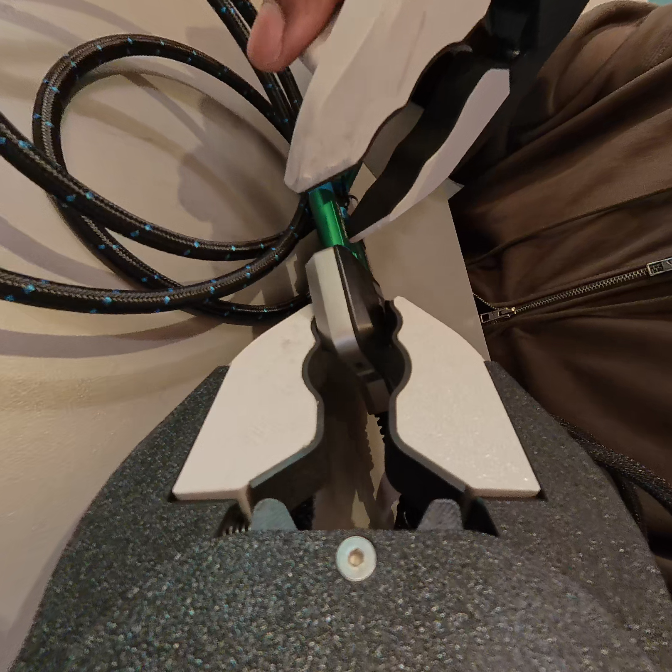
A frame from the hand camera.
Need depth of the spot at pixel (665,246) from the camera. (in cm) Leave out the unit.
24.0
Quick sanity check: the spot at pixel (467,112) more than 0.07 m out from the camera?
yep
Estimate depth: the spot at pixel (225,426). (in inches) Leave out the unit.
3.1
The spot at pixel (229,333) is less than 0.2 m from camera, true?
yep
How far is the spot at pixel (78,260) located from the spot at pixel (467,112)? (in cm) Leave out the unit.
14.8
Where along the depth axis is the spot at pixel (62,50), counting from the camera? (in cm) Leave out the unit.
12.7
